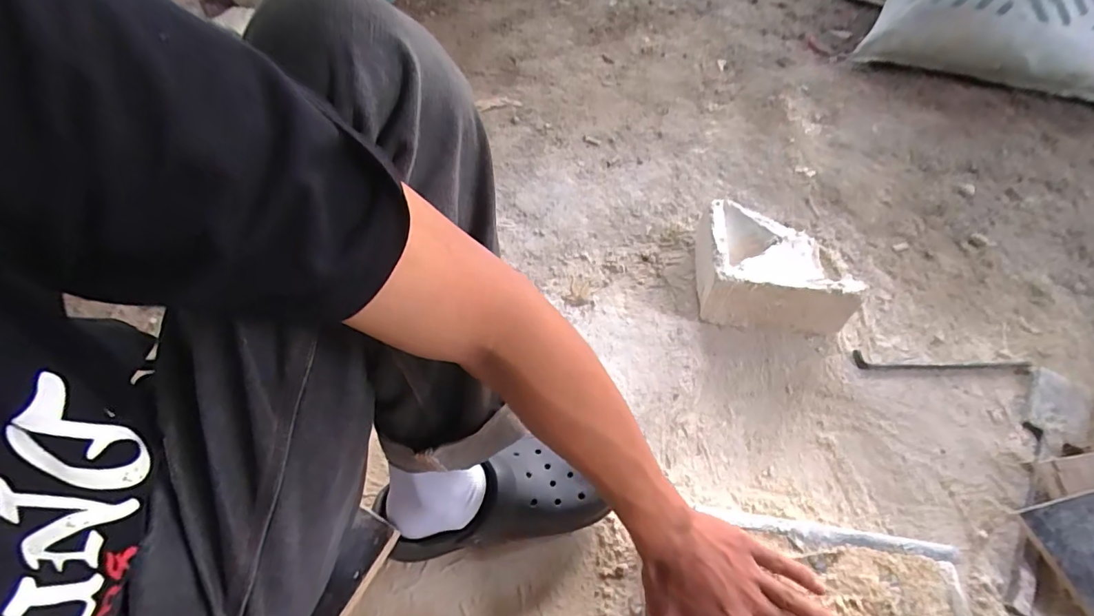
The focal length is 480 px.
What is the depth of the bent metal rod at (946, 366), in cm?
66.3
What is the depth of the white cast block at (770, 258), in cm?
71.4
